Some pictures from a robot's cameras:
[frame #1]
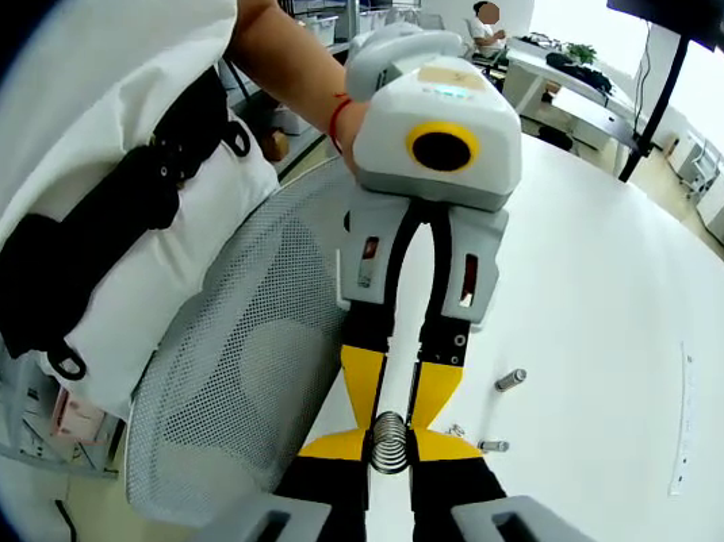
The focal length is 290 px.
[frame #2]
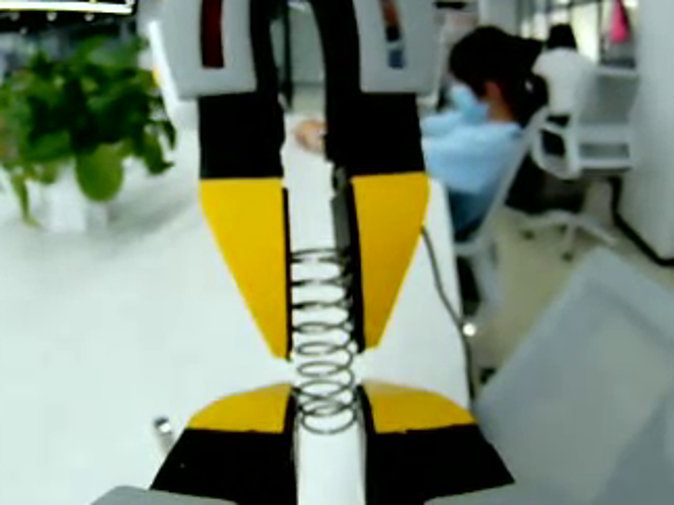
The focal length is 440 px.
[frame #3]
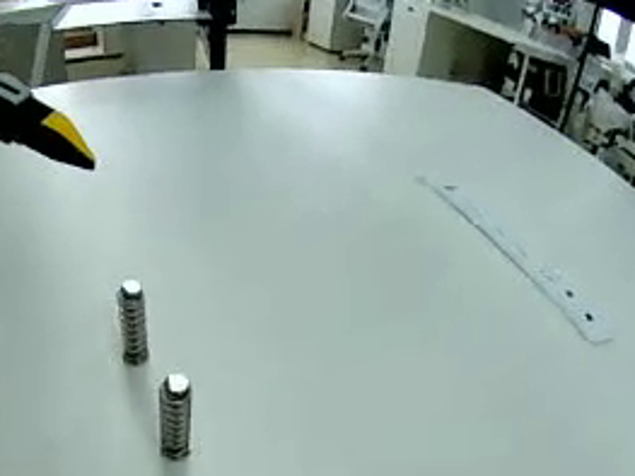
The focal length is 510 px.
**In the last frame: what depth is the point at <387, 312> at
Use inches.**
Its depth is about 15.4 in.

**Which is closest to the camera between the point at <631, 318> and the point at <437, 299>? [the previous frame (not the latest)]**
The closer one is the point at <631, 318>.

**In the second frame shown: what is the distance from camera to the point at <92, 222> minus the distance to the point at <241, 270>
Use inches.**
That's about 20.6 in.

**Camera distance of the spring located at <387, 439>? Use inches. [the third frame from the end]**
It's about 4.0 in away.

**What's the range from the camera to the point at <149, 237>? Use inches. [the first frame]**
I'd say 5.4 in.

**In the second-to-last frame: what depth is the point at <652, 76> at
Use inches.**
It's about 71.5 in away.

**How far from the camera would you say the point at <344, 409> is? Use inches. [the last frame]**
11.9 in from the camera.

